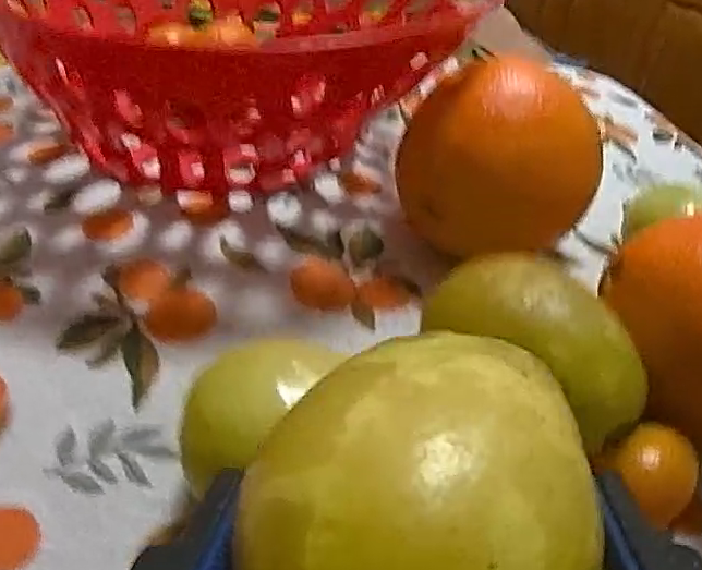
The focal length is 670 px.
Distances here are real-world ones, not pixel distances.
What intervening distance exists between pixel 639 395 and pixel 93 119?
201 millimetres

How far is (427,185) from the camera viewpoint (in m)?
0.24

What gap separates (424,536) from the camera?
0.256ft

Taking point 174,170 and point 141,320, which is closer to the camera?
point 141,320

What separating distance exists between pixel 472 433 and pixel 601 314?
103 mm

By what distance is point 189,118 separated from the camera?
21.6 centimetres

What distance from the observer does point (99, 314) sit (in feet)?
0.72

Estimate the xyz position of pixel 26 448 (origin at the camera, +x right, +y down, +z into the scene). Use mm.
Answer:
(-96, 46, 176)

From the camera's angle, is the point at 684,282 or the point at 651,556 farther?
the point at 684,282

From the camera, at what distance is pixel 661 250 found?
0.625ft

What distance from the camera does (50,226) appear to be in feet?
0.82

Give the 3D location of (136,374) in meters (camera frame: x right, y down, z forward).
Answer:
(-0.068, 0.028, 0.204)

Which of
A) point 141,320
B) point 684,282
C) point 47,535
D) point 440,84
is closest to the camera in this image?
point 47,535

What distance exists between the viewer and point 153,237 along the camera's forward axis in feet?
0.84

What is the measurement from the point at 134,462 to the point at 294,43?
0.425 ft

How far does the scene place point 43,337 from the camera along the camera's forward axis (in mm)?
208

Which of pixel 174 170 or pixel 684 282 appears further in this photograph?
pixel 174 170

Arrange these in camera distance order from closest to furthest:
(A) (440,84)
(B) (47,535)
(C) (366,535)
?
(C) (366,535) < (B) (47,535) < (A) (440,84)

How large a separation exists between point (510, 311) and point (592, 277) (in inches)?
4.92

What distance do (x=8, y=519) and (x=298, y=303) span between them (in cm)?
12.5

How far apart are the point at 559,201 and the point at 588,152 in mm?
23

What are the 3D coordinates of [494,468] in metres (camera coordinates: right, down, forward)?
(0.019, 0.024, 0.084)

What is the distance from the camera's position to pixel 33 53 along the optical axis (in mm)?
195
